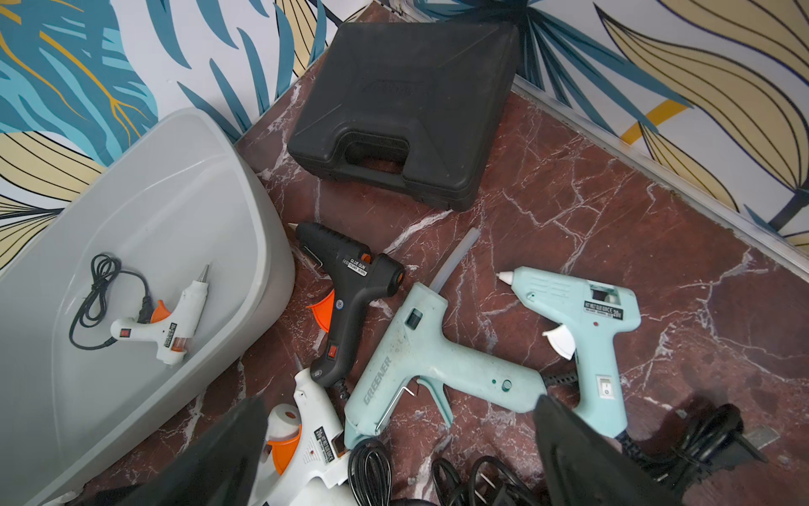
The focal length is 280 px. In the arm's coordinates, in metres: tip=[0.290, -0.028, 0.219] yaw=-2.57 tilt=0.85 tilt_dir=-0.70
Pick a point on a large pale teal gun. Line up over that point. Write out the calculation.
Large pale teal gun: pixel (429, 350)
Where the gripper would land: (461, 377)
Error right in the picture ≈ -0.028 m
Error up in the picture ≈ 0.021 m
Picture right, in the arm's axes = (cos(yaw), sin(yaw)) = (cos(-2.57), sin(-2.57)) = (-0.841, -0.541)
Picture up, in the arm's axes = (-sin(yaw), cos(yaw)) = (0.541, -0.841)
Move = error right * picture right + error up * picture up = -0.028 * (-0.841, -0.541) + 0.021 * (0.541, -0.841) = (0.035, -0.003) m
Goal = tip + move = (0.290, -0.028) + (0.035, -0.003) = (0.325, -0.031) m
Length of the move = sqrt(0.035^2 + (-0.003)^2) = 0.035 m
Lined up already (within 0.02 m)? 0.035 >= 0.02, so no
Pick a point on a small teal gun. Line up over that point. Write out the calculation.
Small teal gun: pixel (587, 315)
Where the gripper would land: (461, 377)
Error right in the picture ≈ 0.108 m
Error up in the picture ≈ 0.048 m
Picture right, in the arm's axes = (cos(yaw), sin(yaw)) = (cos(-2.57), sin(-2.57)) = (-0.841, -0.541)
Picture up, in the arm's axes = (-sin(yaw), cos(yaw)) = (0.541, -0.841)
Move = error right * picture right + error up * picture up = 0.108 * (-0.841, -0.541) + 0.048 * (0.541, -0.841) = (-0.065, -0.099) m
Goal = tip + move = (0.290, -0.028) + (-0.065, -0.099) = (0.225, -0.127) m
Length of the move = sqrt((-0.065)^2 + (-0.099)^2) = 0.118 m
Lined up already (within 0.02 m)? 0.118 >= 0.02, so no
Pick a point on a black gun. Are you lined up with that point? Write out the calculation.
Black gun: pixel (350, 281)
Where the gripper would land: (461, 377)
Error right in the picture ≈ -0.113 m
Error up in the picture ≈ 0.088 m
Picture right, in the arm's axes = (cos(yaw), sin(yaw)) = (cos(-2.57), sin(-2.57)) = (-0.841, -0.541)
Picture up, in the arm's axes = (-sin(yaw), cos(yaw)) = (0.541, -0.841)
Move = error right * picture right + error up * picture up = -0.113 * (-0.841, -0.541) + 0.088 * (0.541, -0.841) = (0.143, -0.013) m
Goal = tip + move = (0.290, -0.028) + (0.143, -0.013) = (0.433, -0.041) m
Length of the move = sqrt(0.143^2 + (-0.013)^2) = 0.144 m
Lined up (within 0.02 m)? 0.144 >= 0.02, so no
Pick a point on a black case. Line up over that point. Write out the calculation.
Black case: pixel (407, 110)
Where the gripper would land: (461, 377)
Error right in the picture ≈ -0.035 m
Error up in the picture ≈ 0.247 m
Picture right, in the arm's axes = (cos(yaw), sin(yaw)) = (cos(-2.57), sin(-2.57)) = (-0.841, -0.541)
Picture up, in the arm's axes = (-sin(yaw), cos(yaw)) = (0.541, -0.841)
Move = error right * picture right + error up * picture up = -0.035 * (-0.841, -0.541) + 0.247 * (0.541, -0.841) = (0.163, -0.189) m
Goal = tip + move = (0.290, -0.028) + (0.163, -0.189) = (0.453, -0.217) m
Length of the move = sqrt(0.163^2 + (-0.189)^2) = 0.250 m
Lined up already (within 0.02 m)? 0.250 >= 0.02, so no
